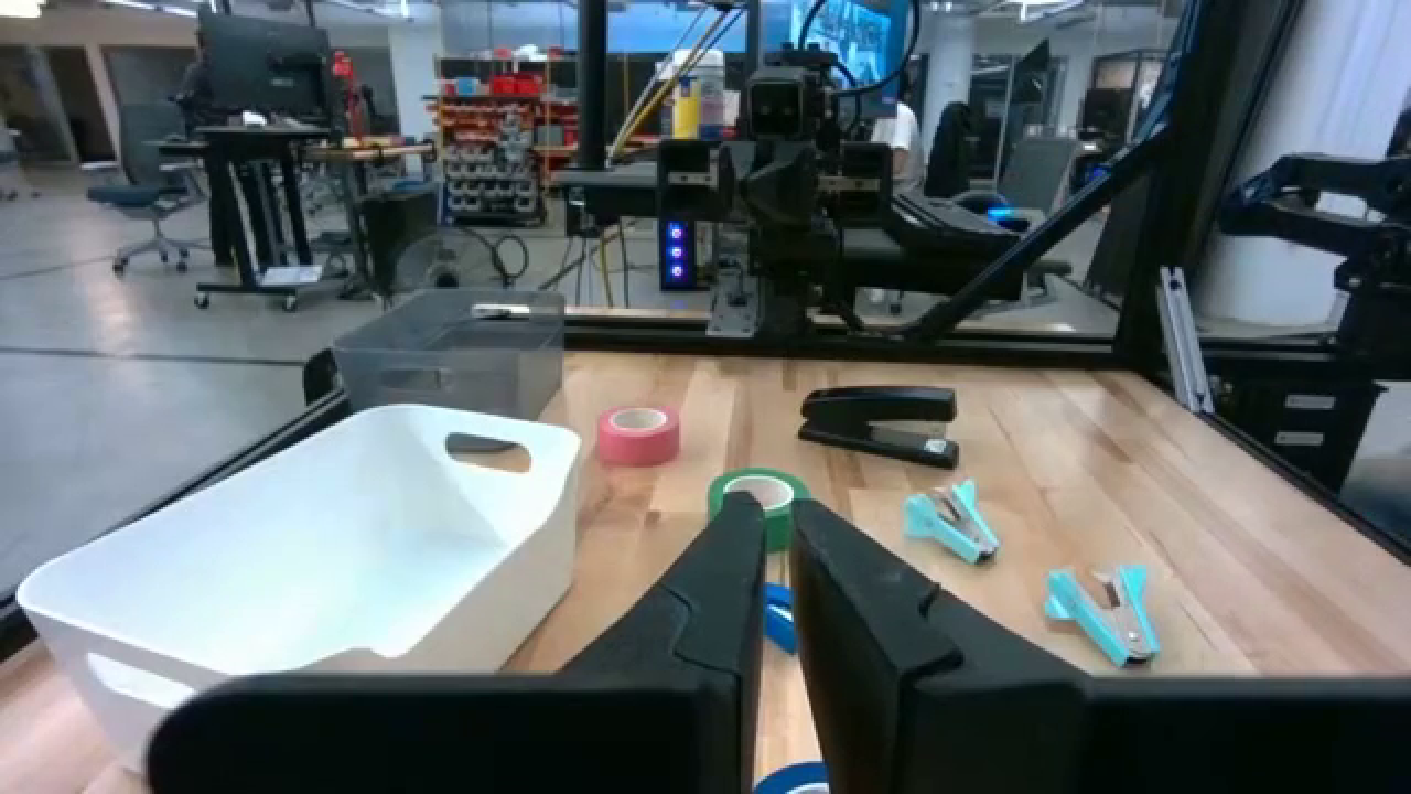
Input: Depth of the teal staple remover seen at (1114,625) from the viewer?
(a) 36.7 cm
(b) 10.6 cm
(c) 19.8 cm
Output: (a) 36.7 cm
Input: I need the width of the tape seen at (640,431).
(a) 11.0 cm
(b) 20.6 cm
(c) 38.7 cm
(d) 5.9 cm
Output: (d) 5.9 cm
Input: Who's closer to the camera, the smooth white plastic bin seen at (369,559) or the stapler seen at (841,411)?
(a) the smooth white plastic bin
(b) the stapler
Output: (a) the smooth white plastic bin
